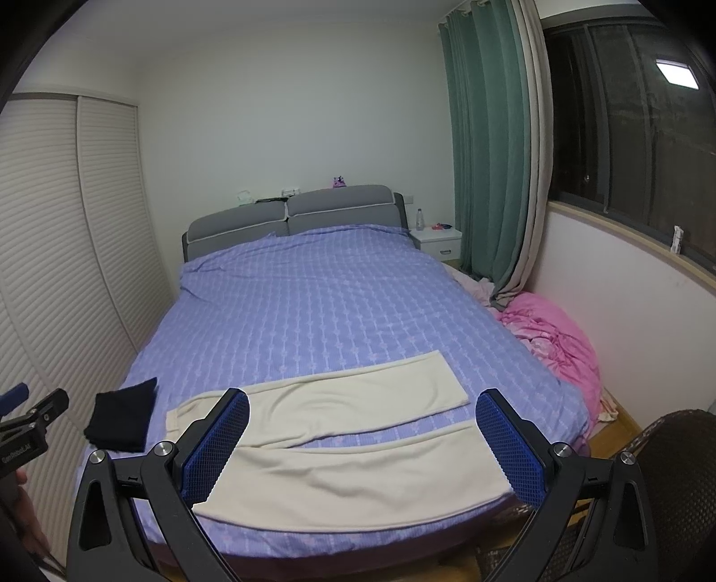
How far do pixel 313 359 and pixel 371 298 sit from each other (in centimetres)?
46.8

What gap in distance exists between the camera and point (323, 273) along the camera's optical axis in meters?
1.581

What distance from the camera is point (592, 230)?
1.094 meters

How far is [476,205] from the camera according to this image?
2.020 metres

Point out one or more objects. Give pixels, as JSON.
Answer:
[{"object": "wicker chair", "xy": [671, 470]}, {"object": "folded black garment", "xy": [123, 414]}]

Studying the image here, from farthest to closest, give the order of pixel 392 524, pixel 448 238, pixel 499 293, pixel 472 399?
pixel 448 238, pixel 499 293, pixel 472 399, pixel 392 524

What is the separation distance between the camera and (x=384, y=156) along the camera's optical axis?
2231mm

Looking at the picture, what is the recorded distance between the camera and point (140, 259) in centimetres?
188.8

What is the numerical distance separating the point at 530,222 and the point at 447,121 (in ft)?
4.661

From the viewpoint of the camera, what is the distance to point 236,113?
182.1cm

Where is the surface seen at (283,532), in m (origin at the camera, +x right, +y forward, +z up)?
(-0.177, 0.457, -0.511)

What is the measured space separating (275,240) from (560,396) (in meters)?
1.923

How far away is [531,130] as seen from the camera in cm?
115.4

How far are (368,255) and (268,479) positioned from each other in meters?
1.446

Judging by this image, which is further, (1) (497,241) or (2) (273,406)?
(1) (497,241)

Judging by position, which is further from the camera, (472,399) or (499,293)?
(499,293)

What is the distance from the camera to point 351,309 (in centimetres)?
122.1

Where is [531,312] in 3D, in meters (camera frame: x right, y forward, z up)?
(1.085, 1.529, -0.032)
